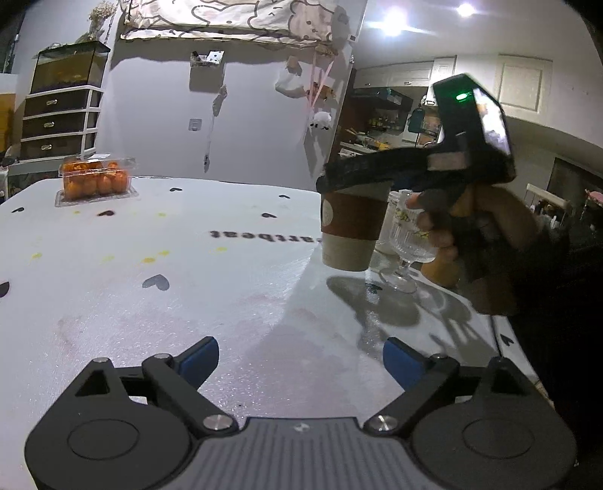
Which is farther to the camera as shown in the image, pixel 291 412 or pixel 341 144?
pixel 341 144

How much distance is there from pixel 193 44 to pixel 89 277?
1.208m

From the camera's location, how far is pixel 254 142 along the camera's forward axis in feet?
3.957

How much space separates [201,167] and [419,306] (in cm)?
117.8

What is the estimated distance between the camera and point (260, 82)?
105.7 cm

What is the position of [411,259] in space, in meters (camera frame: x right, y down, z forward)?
(0.143, -0.020, 0.345)

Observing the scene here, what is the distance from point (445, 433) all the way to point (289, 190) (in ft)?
2.419

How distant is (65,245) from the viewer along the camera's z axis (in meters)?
0.268

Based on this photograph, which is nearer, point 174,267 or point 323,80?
point 174,267

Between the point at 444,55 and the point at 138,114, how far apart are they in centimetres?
234.9

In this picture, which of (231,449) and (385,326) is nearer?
(231,449)

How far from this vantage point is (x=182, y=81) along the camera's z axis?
3.081 feet

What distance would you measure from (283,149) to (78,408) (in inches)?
54.22

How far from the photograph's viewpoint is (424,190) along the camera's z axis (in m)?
0.235

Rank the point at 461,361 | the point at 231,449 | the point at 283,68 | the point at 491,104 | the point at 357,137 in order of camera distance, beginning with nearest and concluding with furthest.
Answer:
1. the point at 231,449
2. the point at 491,104
3. the point at 461,361
4. the point at 283,68
5. the point at 357,137

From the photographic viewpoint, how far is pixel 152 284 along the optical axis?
256 millimetres

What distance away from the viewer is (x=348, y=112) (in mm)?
3273

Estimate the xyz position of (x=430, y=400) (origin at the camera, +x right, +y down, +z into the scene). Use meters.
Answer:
(0.038, 0.036, 0.070)

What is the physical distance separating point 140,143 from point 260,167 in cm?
59.8

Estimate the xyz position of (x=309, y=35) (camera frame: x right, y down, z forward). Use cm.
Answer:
(4.2, -110.1, 94.5)

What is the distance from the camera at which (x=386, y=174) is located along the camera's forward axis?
206 millimetres

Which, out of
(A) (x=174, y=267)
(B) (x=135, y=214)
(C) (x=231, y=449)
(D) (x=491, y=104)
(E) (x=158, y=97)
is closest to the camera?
(C) (x=231, y=449)

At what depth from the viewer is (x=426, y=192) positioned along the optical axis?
23.3 cm
